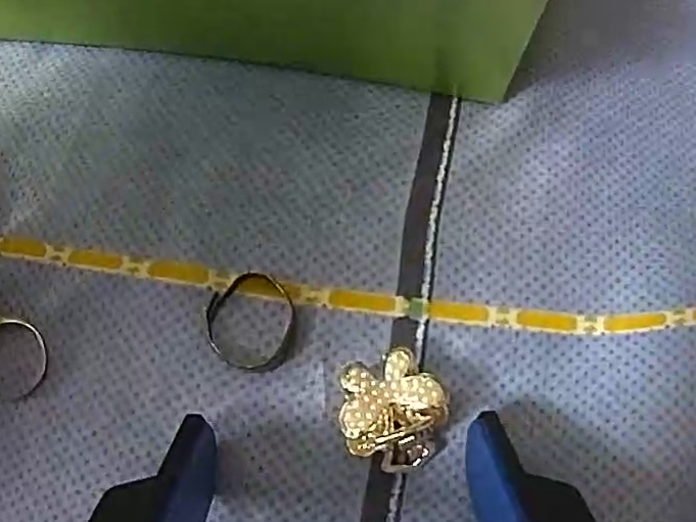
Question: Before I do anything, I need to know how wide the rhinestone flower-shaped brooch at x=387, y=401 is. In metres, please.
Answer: 0.023 m

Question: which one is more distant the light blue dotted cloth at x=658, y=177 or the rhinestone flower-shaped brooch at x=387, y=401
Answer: the light blue dotted cloth

